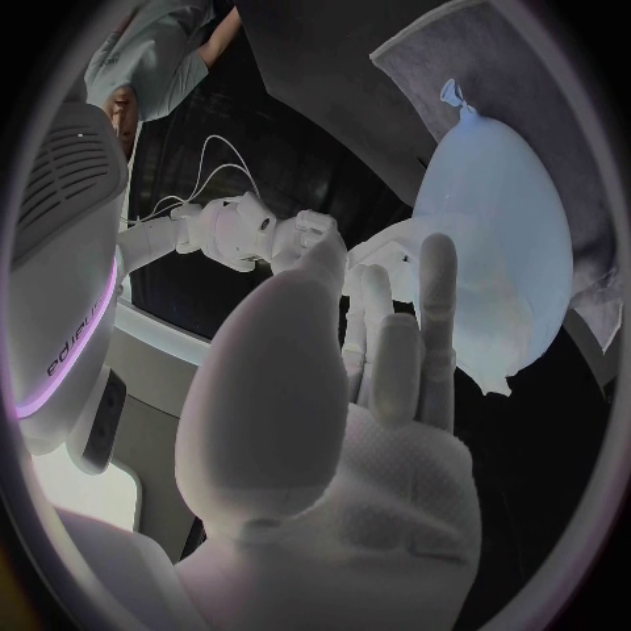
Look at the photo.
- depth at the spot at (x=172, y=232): 0.365 m
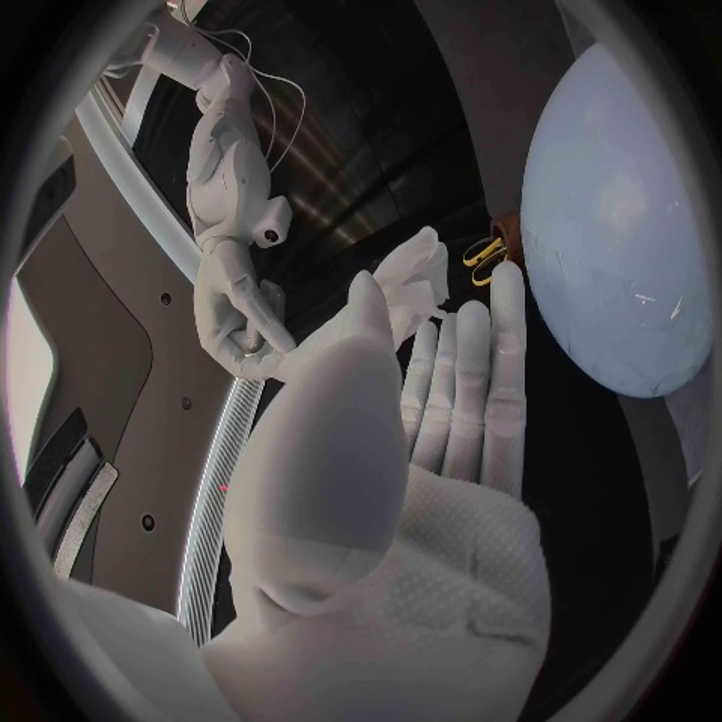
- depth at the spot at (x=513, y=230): 0.277 m
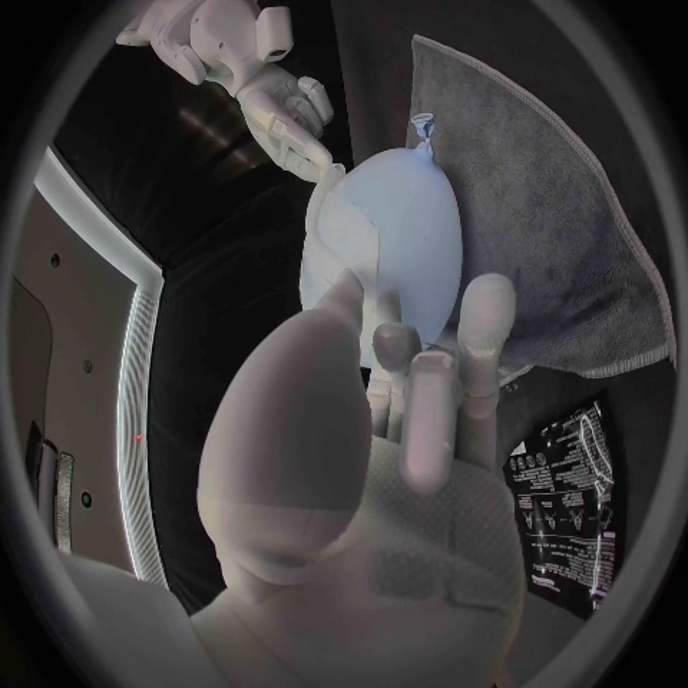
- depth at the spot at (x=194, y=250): 0.973 m
